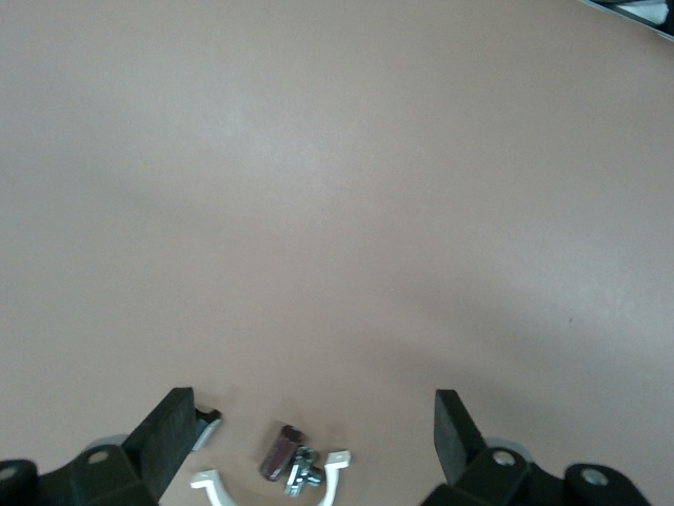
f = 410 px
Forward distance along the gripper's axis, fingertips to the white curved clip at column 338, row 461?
Roughly 11.8 inches.

